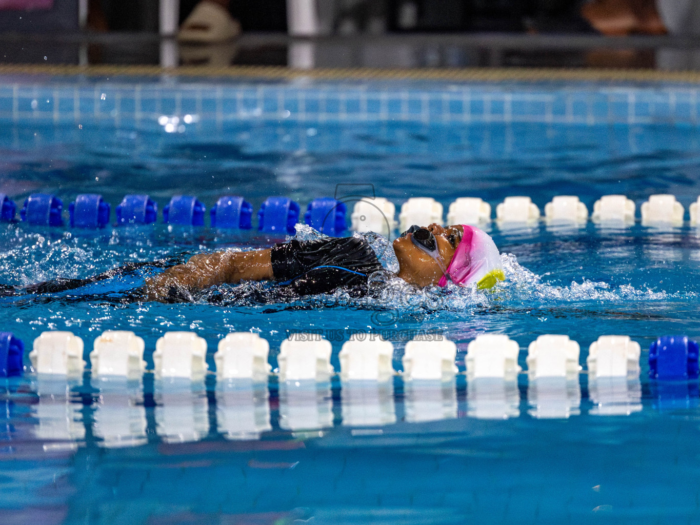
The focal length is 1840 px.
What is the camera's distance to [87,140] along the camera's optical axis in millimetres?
13453

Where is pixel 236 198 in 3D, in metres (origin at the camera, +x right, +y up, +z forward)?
(-0.61, 0.34, 9.84)

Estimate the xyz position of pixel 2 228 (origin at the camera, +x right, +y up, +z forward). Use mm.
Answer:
(-1798, 174, 9522)

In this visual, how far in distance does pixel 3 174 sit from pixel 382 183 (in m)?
2.40

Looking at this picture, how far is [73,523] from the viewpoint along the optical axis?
14.2ft

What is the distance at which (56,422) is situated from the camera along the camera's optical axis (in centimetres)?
531

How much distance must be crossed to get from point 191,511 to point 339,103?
10.3 meters

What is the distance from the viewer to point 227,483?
464 centimetres

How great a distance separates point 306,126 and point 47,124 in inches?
78.7

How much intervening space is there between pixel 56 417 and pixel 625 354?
1838 mm

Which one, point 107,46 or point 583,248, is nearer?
point 583,248

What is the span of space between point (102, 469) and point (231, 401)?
0.90m

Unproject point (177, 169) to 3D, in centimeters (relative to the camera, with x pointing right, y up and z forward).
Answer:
(-113, 61, 1205)

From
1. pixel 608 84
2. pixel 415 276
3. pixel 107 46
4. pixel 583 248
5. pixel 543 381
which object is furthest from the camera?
pixel 107 46

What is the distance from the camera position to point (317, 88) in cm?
1450

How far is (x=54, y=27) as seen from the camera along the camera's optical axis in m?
19.1

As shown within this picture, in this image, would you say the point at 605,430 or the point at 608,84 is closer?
the point at 605,430

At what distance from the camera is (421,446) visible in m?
5.00

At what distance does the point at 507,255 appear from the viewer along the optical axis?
25.6ft

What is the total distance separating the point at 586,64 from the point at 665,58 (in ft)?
3.44

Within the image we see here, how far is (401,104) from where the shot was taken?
14.5m

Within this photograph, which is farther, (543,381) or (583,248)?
(583,248)

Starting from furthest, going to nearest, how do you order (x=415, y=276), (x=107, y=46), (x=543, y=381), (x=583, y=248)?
(x=107, y=46), (x=583, y=248), (x=415, y=276), (x=543, y=381)
